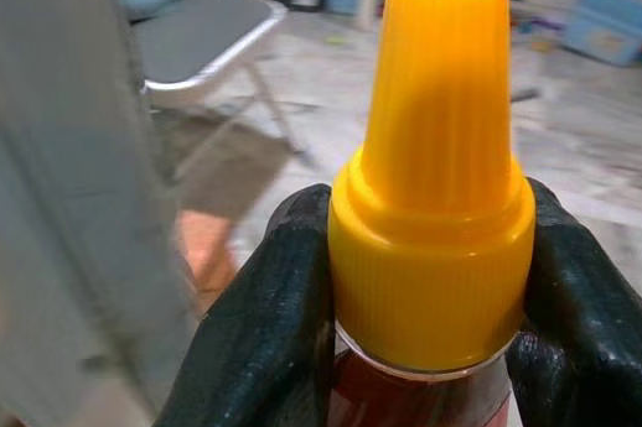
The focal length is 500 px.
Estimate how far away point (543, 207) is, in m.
0.080
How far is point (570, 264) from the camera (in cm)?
6.9
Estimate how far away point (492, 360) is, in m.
0.076
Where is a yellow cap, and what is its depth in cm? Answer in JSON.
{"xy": [431, 211], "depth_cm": 6.0}
